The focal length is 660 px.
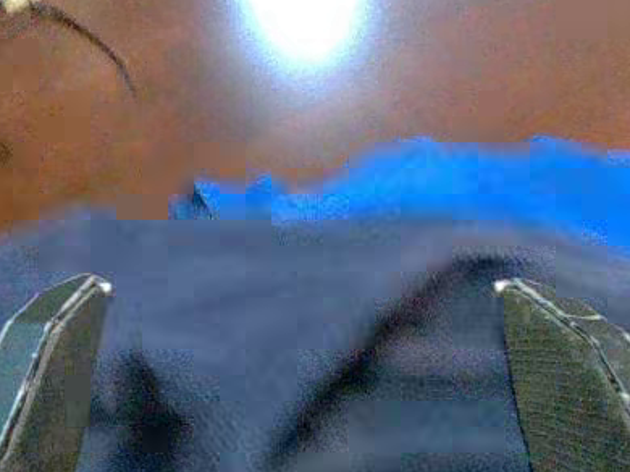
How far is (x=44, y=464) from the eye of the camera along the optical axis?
0.249 feet

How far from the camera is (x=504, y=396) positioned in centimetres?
11.3

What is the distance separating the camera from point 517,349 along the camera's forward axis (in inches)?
4.29

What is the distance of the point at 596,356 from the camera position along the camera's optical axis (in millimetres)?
86

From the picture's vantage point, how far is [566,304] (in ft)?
0.33

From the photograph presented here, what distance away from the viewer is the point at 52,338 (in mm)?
81

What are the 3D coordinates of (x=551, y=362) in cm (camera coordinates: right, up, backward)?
(3.3, -1.8, -9.6)

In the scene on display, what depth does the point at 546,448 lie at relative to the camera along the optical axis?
97 mm

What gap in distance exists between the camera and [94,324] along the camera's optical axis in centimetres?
9.9

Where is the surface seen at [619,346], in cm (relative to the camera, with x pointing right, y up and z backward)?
(3.8, -1.4, -8.8)

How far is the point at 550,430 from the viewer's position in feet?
0.32

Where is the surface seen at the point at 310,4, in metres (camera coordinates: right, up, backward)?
(-0.003, 0.166, -0.468)
